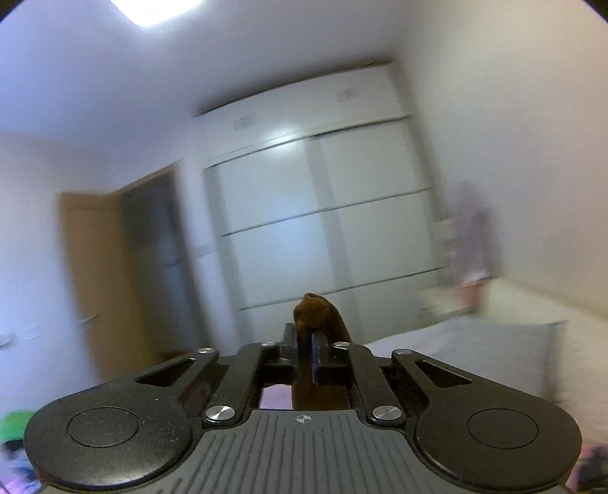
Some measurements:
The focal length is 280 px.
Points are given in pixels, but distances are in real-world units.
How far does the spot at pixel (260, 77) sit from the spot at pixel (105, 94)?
1.374 meters
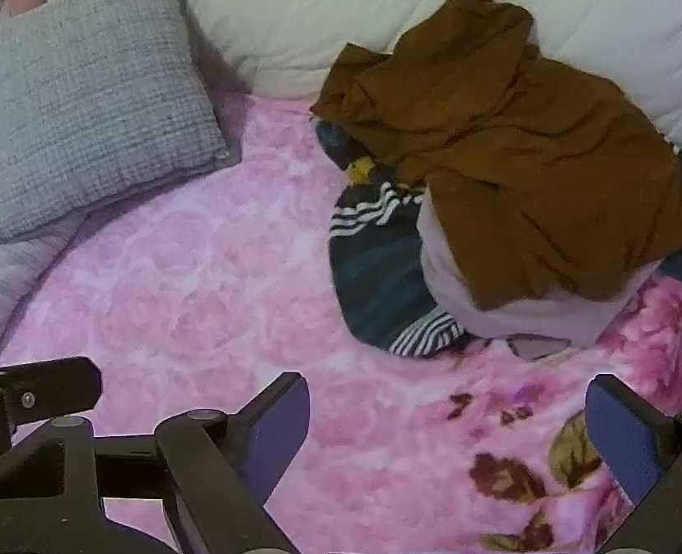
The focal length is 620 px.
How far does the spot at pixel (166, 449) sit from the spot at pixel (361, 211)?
0.616 meters
